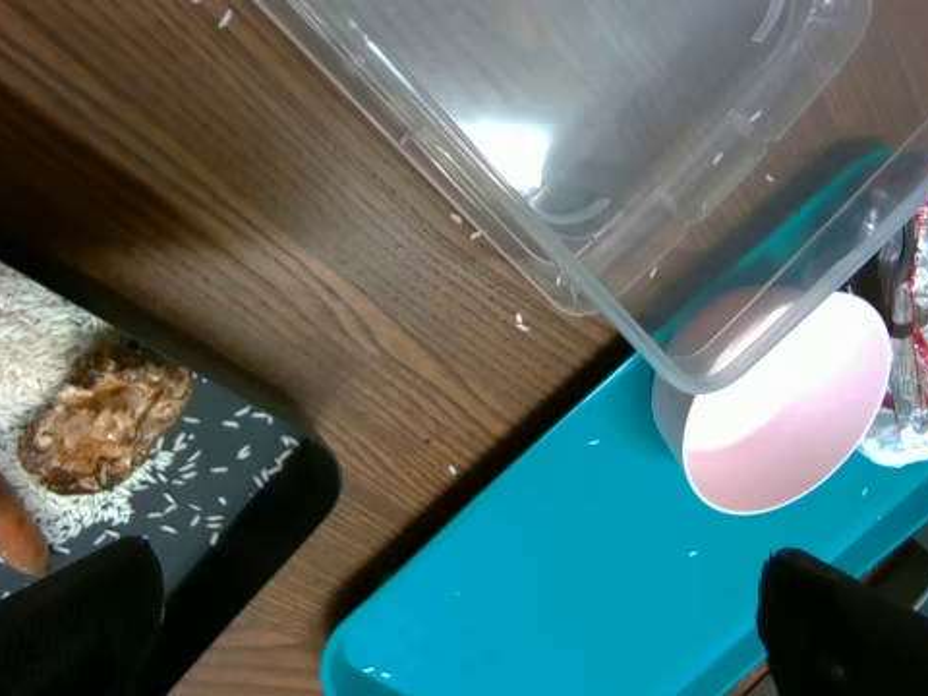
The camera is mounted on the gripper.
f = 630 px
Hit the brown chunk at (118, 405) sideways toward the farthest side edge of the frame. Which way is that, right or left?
right

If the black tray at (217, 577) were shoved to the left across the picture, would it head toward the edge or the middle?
the edge

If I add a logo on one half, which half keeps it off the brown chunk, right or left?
right

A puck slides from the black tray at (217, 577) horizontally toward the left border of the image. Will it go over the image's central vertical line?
no

